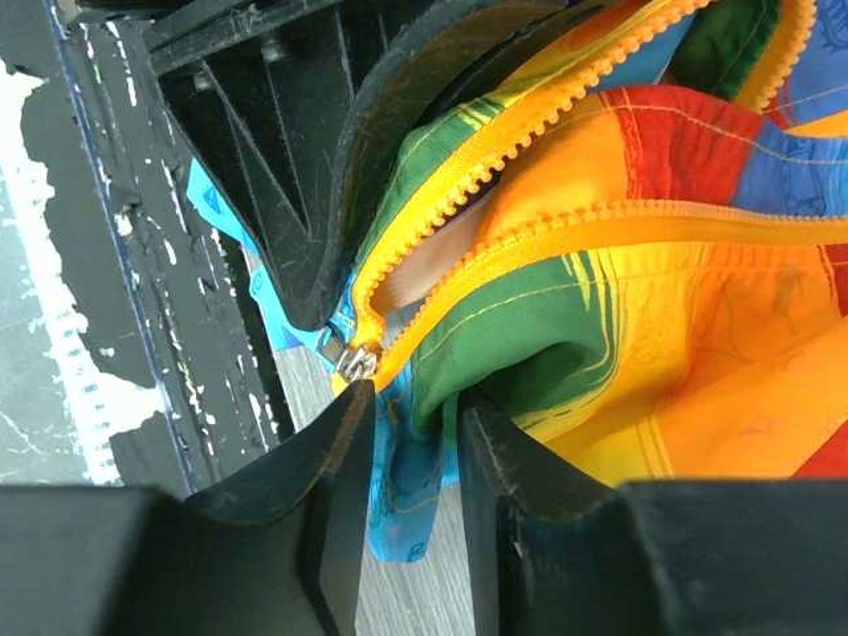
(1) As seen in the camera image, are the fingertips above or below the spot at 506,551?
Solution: Above.
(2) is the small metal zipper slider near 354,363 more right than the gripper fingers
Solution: No.
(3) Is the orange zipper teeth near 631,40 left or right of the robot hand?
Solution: right
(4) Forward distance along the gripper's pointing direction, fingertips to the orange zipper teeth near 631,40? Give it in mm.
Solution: 30
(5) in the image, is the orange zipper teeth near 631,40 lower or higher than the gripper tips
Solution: Higher.
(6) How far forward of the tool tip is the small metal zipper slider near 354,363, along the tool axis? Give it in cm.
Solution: 1.3
